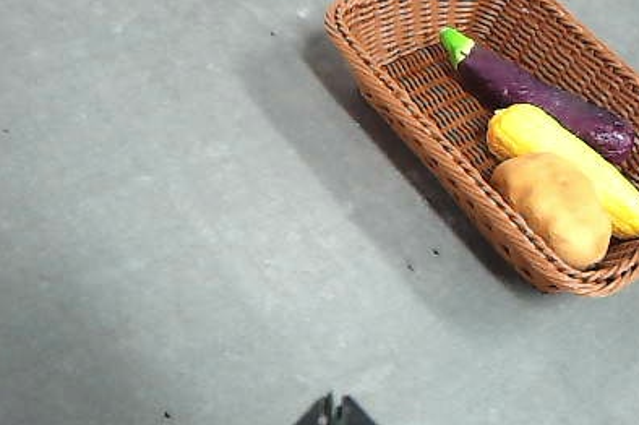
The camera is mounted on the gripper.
(1) Which side of the image would the basket at (385, 26) move toward on its way to the potato at (547, 190), the left or the right?
A) left B) right
Solution: B)
(2) If you start at the potato at (547, 190) and move toward the basket at (385, 26) in the picture, do you go down or up?
A) up B) down
Solution: A)
